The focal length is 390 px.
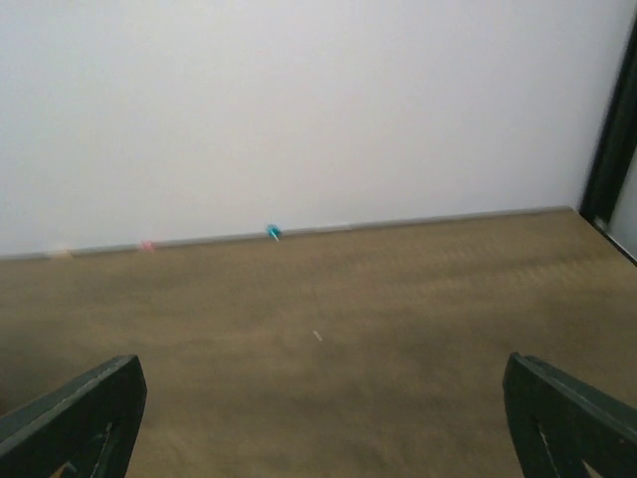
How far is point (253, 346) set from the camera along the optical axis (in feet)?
1.12

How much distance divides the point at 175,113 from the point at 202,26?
0.10 metres

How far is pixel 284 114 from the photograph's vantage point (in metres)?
0.45

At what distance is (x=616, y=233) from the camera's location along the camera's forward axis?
0.47m

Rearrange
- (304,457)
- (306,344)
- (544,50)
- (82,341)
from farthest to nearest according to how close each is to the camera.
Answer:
1. (544,50)
2. (82,341)
3. (306,344)
4. (304,457)

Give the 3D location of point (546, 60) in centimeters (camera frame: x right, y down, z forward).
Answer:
(24.6, -19.1, 41.0)

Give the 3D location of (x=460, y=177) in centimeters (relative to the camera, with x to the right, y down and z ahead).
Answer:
(18.1, -7.7, 48.6)

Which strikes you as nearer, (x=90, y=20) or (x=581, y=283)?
(x=581, y=283)

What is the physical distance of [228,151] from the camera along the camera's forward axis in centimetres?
47.2

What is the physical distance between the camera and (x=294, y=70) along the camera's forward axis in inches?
16.51

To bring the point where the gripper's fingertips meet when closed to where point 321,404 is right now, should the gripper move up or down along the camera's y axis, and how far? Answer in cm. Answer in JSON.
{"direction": "down", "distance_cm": 8.7}

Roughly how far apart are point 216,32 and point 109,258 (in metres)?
0.30

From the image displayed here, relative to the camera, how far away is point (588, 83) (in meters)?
0.42

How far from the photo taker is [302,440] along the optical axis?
0.26 metres

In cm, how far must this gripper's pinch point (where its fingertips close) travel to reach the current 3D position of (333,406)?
20.6

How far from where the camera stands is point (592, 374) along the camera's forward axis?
0.28 metres

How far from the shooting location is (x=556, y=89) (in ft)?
1.40

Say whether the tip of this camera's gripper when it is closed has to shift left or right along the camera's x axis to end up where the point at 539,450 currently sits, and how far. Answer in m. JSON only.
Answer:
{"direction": "right", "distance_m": 0.045}

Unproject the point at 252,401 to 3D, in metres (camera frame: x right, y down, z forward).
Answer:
(-0.049, 0.123, 0.293)

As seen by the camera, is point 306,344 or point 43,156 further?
point 43,156

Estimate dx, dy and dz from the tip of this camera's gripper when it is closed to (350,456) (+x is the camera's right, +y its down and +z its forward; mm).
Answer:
(21, 107, 155)

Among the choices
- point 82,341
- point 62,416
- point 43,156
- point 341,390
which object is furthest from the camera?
point 43,156

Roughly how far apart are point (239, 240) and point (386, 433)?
30.3 cm

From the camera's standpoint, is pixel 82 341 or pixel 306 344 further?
pixel 82 341

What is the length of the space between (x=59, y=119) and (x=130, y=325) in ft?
0.87

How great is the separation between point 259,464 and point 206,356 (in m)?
0.11

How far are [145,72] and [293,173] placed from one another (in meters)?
0.20
